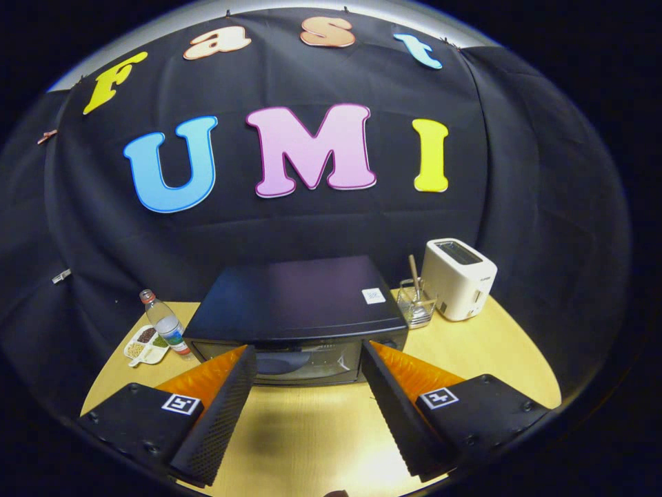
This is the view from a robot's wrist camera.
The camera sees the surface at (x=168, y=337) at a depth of 12.2 inches.
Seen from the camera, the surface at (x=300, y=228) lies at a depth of 27.0 inches.
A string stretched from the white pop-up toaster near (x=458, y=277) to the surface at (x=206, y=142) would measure 31.3 inches.
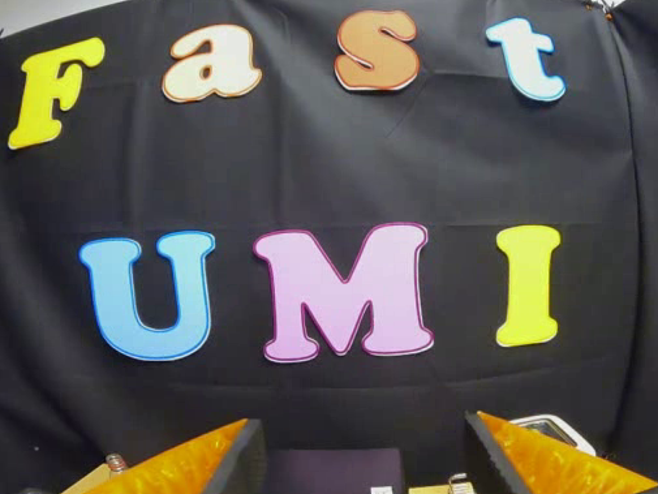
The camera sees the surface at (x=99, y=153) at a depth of 34.7 inches.
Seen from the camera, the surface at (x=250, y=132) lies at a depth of 34.8 inches.
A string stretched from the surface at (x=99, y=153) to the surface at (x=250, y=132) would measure 15.2 inches.
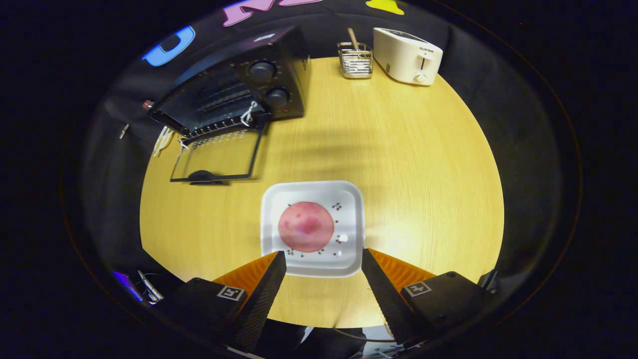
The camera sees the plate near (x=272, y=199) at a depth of 9.1 inches.
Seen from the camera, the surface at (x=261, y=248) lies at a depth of 7.9 inches.
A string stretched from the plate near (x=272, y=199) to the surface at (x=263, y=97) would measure 7.3 inches.
